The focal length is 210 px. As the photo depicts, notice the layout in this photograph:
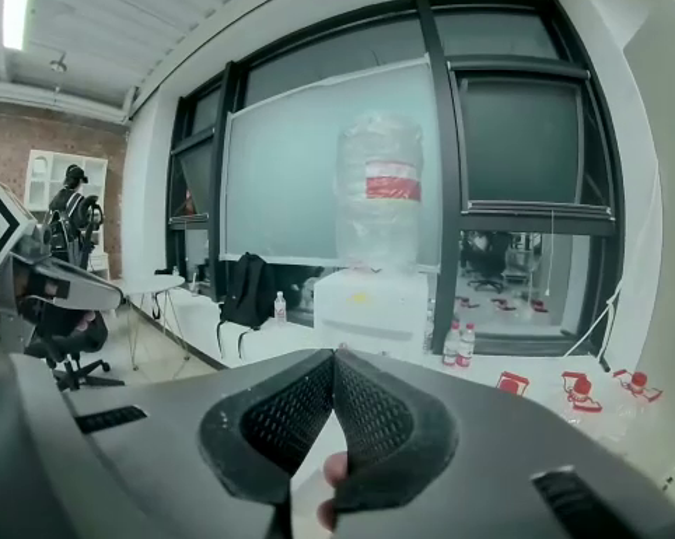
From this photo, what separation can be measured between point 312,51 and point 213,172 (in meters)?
1.262

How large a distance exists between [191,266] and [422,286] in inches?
90.59

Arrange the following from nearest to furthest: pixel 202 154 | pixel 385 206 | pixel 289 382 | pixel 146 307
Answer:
pixel 289 382 < pixel 385 206 < pixel 202 154 < pixel 146 307

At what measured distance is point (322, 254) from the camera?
1.295 meters

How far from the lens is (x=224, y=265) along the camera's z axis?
167.0cm

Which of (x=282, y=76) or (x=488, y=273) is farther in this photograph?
(x=282, y=76)

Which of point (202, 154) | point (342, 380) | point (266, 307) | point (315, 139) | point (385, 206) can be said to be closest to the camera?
point (342, 380)

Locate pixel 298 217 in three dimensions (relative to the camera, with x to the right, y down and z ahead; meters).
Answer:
(-0.248, -0.331, 1.315)

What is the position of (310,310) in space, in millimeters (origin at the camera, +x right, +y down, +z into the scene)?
(-189, 284, 1463)

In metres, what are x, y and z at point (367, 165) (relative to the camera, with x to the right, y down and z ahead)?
(0.079, -0.265, 0.501)

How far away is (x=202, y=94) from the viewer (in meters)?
1.626

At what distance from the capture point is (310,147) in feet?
3.933

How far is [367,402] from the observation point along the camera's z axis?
0.273ft

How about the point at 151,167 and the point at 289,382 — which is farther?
the point at 151,167

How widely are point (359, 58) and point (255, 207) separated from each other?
129.2cm

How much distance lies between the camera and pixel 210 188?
4.950ft

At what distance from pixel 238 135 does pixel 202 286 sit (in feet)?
4.634

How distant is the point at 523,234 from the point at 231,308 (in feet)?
5.766

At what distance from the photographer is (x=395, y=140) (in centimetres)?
46.5

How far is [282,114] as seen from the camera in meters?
1.242

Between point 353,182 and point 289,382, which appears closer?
point 289,382

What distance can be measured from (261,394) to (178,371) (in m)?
1.772

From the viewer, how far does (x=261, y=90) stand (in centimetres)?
134.2
